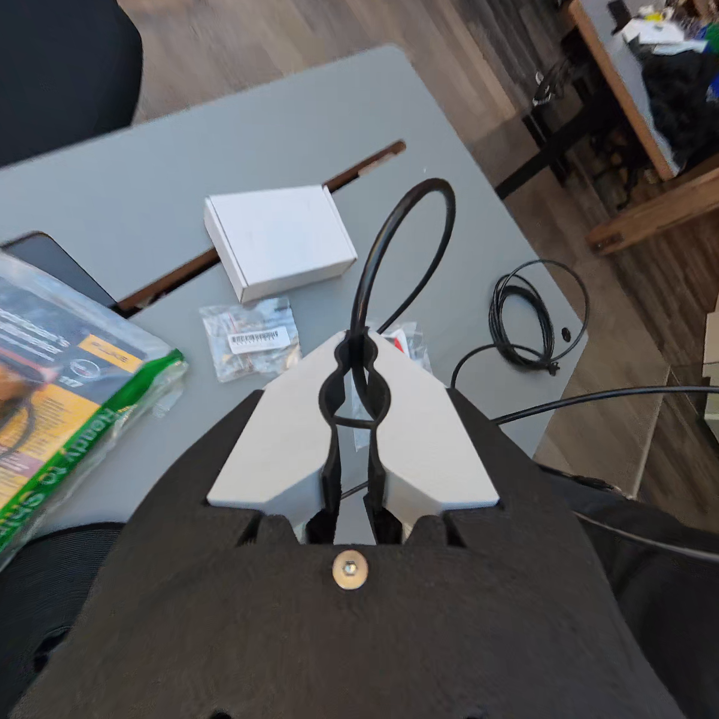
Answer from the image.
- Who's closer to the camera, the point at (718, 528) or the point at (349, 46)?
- the point at (349, 46)
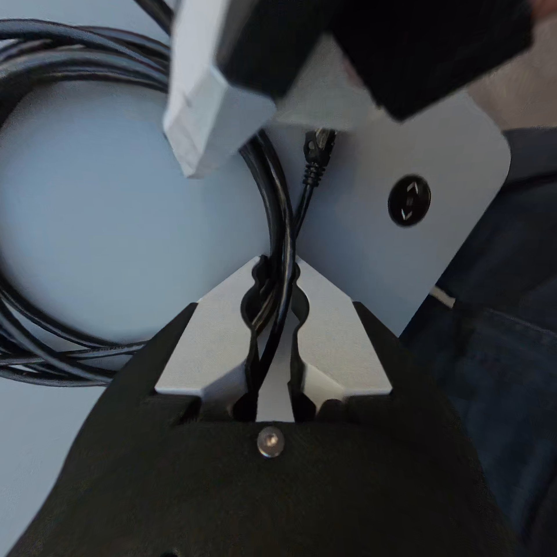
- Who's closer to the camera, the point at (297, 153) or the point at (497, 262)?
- the point at (297, 153)
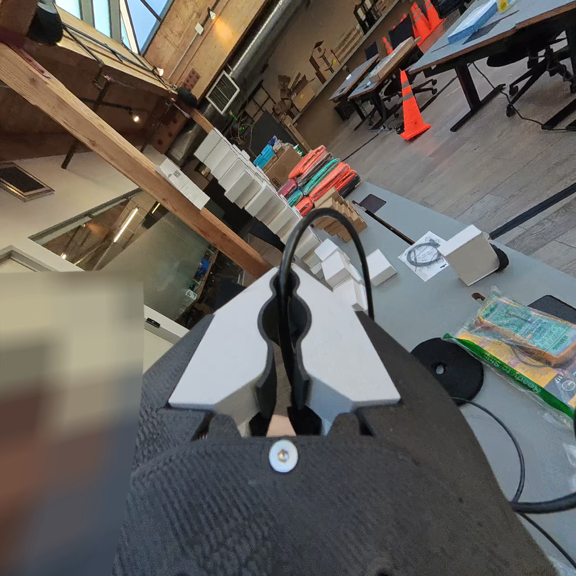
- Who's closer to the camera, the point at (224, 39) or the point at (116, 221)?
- the point at (116, 221)
